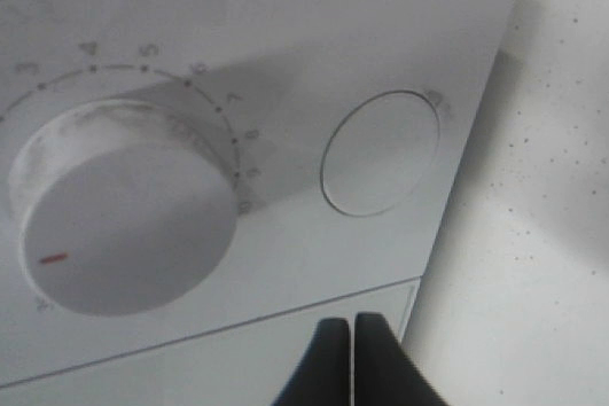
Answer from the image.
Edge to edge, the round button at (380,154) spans 3.4 cm.
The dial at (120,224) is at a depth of 9.4 cm.
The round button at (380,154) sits 13.7 cm from the camera.
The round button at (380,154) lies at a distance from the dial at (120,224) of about 6.4 cm.
